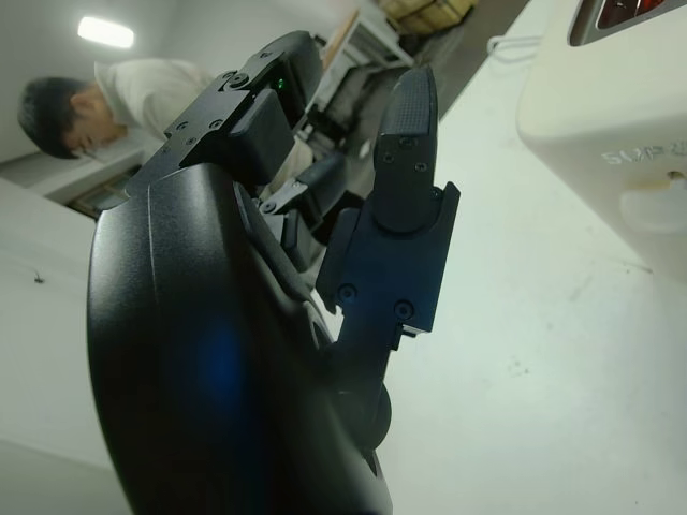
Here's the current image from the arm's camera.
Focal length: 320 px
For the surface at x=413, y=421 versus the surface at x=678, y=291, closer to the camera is the surface at x=678, y=291.
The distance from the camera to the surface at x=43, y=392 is 153.9 cm.
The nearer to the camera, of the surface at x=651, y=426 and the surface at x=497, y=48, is the surface at x=651, y=426.
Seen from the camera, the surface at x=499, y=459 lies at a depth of 14.1 cm.
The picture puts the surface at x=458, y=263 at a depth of 20.3 cm.
